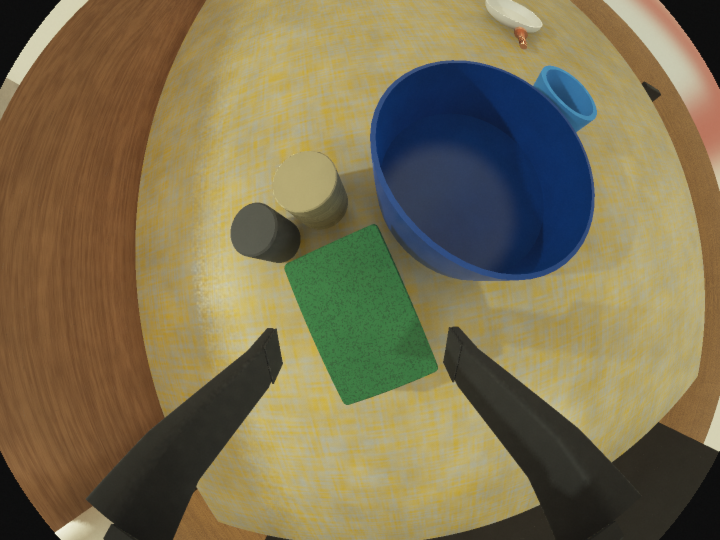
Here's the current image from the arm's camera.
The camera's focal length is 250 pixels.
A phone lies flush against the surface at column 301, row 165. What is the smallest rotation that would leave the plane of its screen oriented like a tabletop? Approximately 0 deg
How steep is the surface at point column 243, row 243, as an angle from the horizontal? Approximately 0 deg
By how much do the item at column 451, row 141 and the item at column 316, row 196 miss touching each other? Approximately 0.8 inches
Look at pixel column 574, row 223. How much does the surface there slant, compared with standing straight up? Approximately 1 deg
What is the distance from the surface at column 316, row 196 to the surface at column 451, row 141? Approximately 4.9 inches
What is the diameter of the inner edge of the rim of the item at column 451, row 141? Approximately 5.6 inches
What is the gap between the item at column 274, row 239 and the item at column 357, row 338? Approximately 0.4 inches
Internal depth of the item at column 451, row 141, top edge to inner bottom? Approximately 2.4 inches
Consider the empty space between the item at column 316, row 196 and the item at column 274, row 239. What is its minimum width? Approximately 0.2 inches
